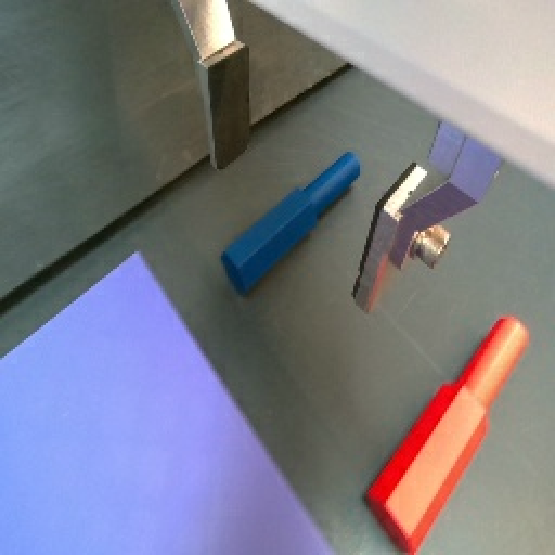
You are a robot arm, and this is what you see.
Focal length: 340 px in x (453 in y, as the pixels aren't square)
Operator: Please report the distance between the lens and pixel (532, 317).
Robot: 18.5 cm
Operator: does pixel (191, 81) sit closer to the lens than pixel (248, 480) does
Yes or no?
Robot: no
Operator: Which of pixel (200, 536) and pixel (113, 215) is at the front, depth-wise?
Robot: pixel (200, 536)
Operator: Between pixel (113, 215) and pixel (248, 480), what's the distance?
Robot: 15.4 cm
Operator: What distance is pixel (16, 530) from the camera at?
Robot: 9.3 cm
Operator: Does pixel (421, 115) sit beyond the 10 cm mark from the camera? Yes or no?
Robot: yes
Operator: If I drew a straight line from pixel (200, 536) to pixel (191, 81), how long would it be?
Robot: 19.9 cm
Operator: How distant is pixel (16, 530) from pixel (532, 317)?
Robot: 23.6 cm
